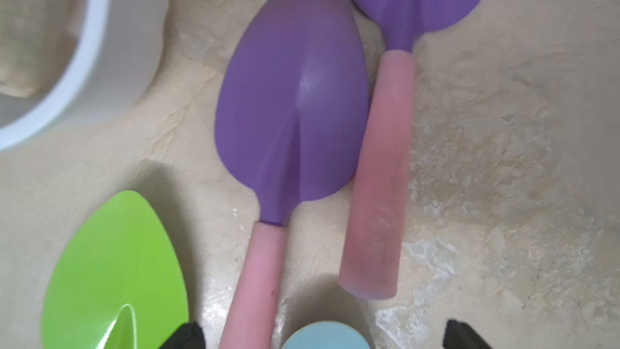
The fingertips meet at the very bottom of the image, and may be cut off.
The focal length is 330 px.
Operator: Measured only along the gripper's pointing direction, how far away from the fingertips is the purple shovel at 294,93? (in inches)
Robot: 3.9 in
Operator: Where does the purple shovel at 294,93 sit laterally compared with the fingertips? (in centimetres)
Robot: Left by 1.5 cm
